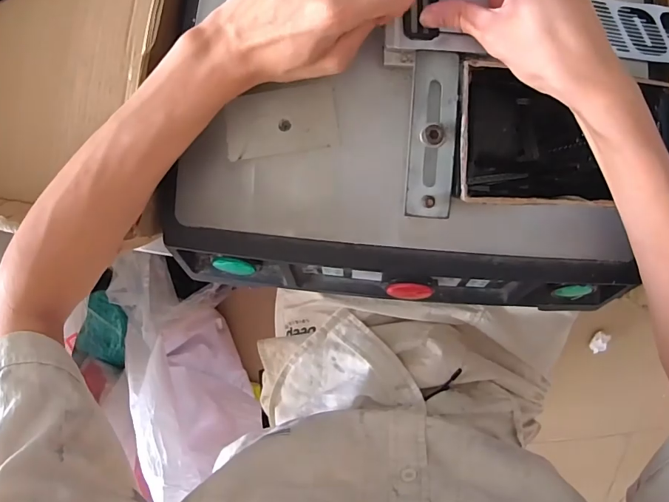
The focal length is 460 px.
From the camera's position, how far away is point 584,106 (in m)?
0.210

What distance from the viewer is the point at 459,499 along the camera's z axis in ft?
0.956

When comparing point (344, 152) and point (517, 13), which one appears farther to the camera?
point (344, 152)

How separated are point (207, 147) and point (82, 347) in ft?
3.145

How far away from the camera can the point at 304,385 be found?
0.475 m

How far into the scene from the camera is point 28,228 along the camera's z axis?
10.09 inches

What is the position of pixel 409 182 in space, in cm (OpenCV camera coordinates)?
(4.8, -4.3, 28.6)

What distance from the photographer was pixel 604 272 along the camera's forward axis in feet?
1.023

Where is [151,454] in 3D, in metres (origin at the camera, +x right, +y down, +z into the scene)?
(-0.309, 0.355, 0.675)

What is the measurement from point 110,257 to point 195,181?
0.275 feet

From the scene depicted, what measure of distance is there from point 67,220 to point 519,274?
329mm

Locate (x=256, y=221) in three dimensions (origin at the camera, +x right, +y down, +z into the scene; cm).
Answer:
(-5.5, -2.0, 31.8)

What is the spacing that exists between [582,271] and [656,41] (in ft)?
0.642

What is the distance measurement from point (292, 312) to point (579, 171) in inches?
13.82

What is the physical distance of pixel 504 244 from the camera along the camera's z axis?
31.1cm

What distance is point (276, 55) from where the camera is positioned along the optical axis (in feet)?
0.798

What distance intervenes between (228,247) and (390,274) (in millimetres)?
126

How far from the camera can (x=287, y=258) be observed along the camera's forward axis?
35.4 centimetres

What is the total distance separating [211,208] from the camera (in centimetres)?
31.9
